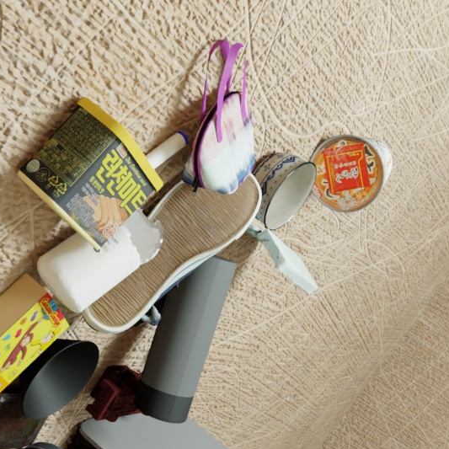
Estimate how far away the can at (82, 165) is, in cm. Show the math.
Opposite edges: (57, 129), (140, 208)
Actual size ≈ 11.8 cm
Apparent size = √((140 − 57)² + (208 − 129)²) = 115 px
Focal length ≈ 770 px
Distance from the camera = focal length × actual size ÷ apparent size = 770 × 11.8 ÷ 115 = 79.0 cm
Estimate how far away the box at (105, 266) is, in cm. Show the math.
Opposite edges: (55, 298), (158, 221)
Actual size ≈ 14.7 cm
Apparent size = √((158 − 55)² + (298 − 221)²) = 129 px
Distance from the camera = focal length × actual size ÷ apparent size = 770 × 14.7 ÷ 129 = 87.7 cm
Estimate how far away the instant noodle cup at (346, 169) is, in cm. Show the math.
Opposite edges: (310, 159), (392, 159)
Actual size ≈ 13.6 cm
Apparent size = 392 − 310 = 82 px
Distance from the camera = focal length × actual size ÷ apparent size = 770 × 13.6 ÷ 82 = 127.7 cm
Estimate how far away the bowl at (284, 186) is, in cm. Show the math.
Opposite edges: (277, 152), (277, 228)
Actual size ≈ 11.3 cm
Apparent size = 228 − 152 = 76 px
Distance from the camera = focal length × actual size ÷ apparent size = 770 × 11.3 ÷ 76 = 114.5 cm
